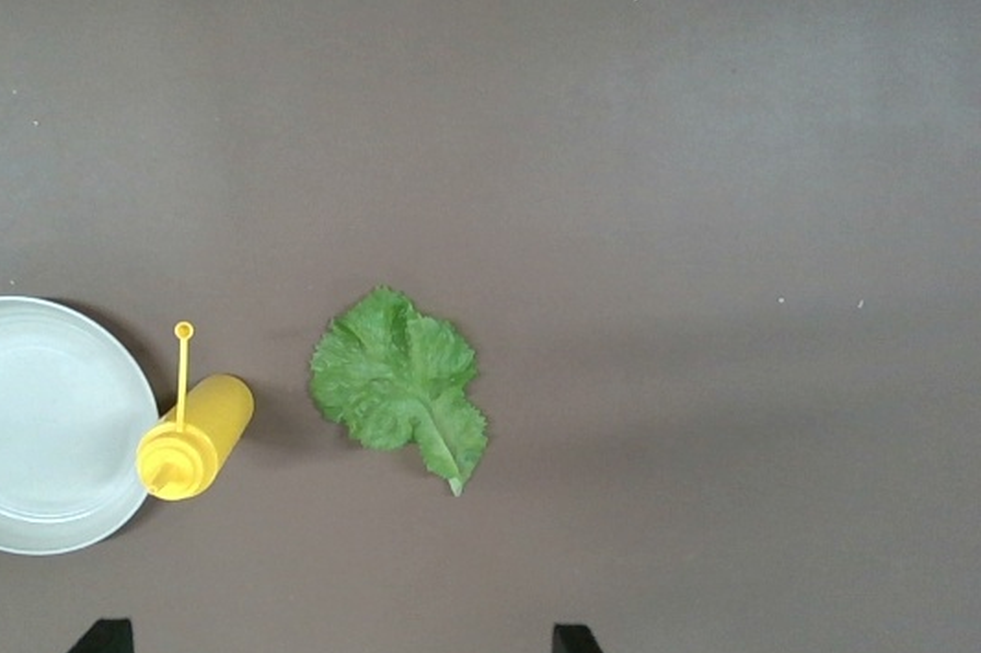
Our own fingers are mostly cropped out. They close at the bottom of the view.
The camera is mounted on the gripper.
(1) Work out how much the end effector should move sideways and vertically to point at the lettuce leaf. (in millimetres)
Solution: right 13, then up 26
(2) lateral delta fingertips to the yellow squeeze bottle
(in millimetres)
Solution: left 106
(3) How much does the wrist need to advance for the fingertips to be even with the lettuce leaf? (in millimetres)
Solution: 379
